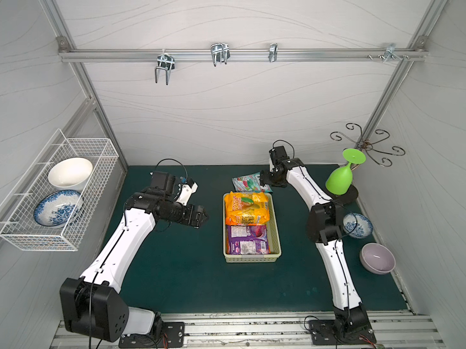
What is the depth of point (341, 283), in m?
0.679
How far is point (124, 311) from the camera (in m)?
0.453
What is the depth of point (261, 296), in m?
0.835
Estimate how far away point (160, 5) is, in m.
0.741
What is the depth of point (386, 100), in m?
0.969
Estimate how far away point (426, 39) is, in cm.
79.8
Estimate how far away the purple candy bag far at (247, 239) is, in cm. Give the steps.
Edge pixels: (247, 224), (247, 254)
Real size ≈ 11.7 cm
Size in the image = 254 - 224 = 30 px
Focal length ≈ 230 px
Depth = focal length × real size / size in the image = 230 × 11.7 / 30 = 89.7 cm
